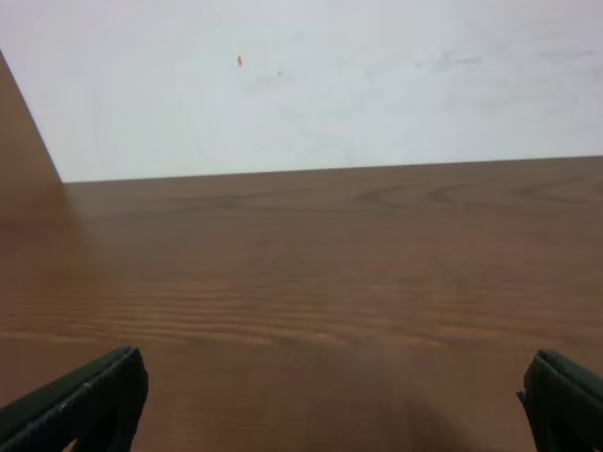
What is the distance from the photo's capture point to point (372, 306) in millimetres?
354

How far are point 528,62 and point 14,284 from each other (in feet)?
2.165

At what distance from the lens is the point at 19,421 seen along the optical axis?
0.213 ft

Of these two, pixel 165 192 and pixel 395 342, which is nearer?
pixel 395 342

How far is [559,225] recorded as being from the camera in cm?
41.6

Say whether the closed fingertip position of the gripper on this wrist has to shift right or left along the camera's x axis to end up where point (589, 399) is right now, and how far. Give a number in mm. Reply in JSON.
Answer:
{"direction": "right", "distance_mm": 46}

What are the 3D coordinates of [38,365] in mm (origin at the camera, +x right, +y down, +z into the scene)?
(-218, 116, 352)

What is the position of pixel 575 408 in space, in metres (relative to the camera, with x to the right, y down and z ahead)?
(0.053, 0.035, 0.074)

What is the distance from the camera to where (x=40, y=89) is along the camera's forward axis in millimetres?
624

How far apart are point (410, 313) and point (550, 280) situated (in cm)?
13.2

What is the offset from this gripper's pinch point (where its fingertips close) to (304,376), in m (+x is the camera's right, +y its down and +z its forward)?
(-0.003, 0.077, 0.207)

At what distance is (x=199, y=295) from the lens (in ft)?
1.320

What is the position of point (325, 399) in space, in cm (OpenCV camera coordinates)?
(1.7, 12.0, 28.1)

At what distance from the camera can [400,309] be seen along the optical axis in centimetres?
34.6

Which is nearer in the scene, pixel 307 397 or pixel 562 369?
pixel 562 369

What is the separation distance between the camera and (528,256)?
37.9 cm

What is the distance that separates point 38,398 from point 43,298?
0.428 metres

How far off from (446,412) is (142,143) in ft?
1.876

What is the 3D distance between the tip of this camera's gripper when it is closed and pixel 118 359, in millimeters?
46

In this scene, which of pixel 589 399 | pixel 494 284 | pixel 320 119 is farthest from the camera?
pixel 320 119

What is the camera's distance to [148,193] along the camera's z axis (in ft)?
2.070

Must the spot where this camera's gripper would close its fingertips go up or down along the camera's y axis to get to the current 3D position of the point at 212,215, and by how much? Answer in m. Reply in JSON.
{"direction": "up", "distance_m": 0.048}

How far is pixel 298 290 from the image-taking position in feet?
1.272

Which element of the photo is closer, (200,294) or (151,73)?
(200,294)

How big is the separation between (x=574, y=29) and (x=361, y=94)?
0.269 m

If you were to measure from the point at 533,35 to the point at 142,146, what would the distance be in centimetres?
56.7

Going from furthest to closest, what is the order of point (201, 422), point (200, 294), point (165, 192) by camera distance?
1. point (165, 192)
2. point (200, 294)
3. point (201, 422)
